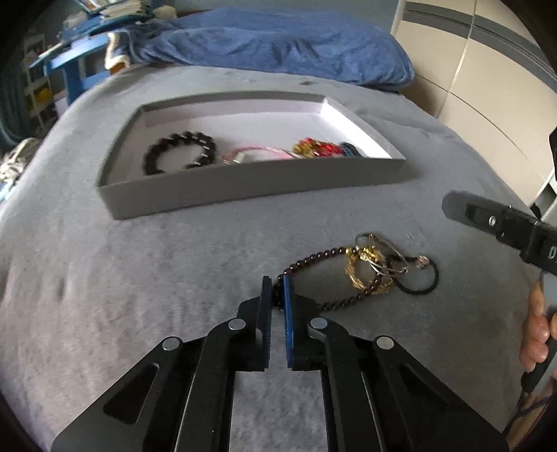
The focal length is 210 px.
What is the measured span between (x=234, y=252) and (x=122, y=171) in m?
0.137

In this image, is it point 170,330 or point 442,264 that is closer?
point 170,330

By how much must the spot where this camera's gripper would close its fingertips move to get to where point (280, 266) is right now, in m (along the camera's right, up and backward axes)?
(0.001, 0.012, -0.006)

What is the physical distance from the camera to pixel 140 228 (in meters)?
0.136

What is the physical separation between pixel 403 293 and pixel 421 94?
1.748 metres

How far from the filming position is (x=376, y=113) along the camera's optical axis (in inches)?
16.99

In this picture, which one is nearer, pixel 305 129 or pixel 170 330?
pixel 170 330

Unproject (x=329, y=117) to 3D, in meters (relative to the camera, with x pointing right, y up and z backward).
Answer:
(0.081, 0.181, -0.305)

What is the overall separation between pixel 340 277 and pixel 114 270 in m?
0.155

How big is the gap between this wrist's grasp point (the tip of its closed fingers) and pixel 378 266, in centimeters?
7.3

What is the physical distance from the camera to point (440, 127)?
553 millimetres

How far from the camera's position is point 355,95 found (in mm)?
529

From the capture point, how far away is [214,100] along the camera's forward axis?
9.84 inches

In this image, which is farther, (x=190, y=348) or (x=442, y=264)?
(x=442, y=264)

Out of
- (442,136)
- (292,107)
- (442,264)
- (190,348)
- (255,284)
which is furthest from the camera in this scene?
(442,136)

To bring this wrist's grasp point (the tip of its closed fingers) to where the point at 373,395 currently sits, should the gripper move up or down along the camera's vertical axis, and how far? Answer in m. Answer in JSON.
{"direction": "down", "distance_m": 0.022}

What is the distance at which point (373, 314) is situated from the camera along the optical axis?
0.121m

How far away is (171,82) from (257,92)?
0.330m

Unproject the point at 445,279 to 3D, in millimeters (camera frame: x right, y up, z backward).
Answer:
(150, -44, -146)

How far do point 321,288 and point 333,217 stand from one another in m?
0.065

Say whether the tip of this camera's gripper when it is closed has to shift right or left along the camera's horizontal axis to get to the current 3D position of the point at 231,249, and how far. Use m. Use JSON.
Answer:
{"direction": "left", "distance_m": 0.031}

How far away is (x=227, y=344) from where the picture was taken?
65 millimetres

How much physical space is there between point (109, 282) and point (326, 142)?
272mm

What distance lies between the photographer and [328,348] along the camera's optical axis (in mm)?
64

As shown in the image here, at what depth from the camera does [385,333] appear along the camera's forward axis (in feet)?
0.370

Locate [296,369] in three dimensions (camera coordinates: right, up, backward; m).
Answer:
(0.006, -0.049, -0.064)

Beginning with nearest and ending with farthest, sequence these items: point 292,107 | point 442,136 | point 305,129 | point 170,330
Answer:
point 170,330 → point 305,129 → point 292,107 → point 442,136
